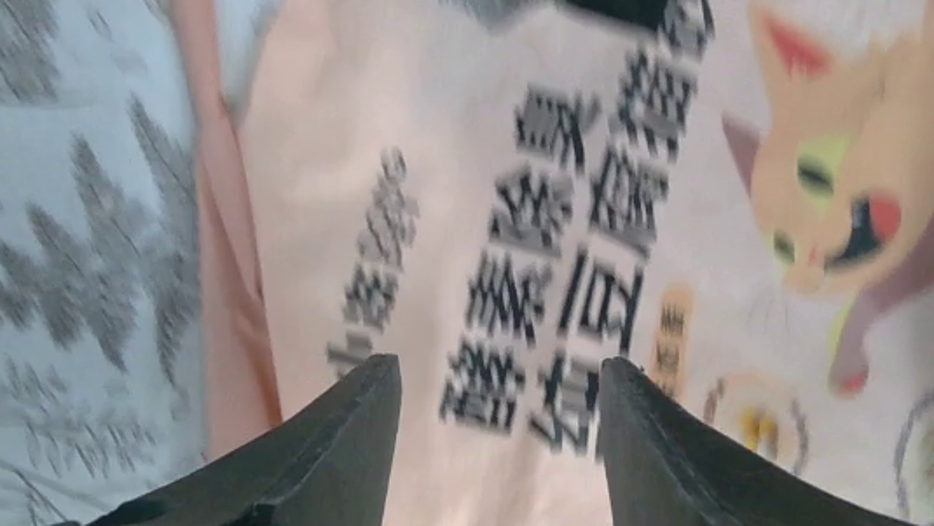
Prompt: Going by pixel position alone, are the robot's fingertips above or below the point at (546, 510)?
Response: above

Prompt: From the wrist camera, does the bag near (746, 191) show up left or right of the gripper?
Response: right

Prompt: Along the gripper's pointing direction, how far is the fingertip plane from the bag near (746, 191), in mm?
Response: 93

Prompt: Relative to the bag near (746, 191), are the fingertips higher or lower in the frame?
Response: lower

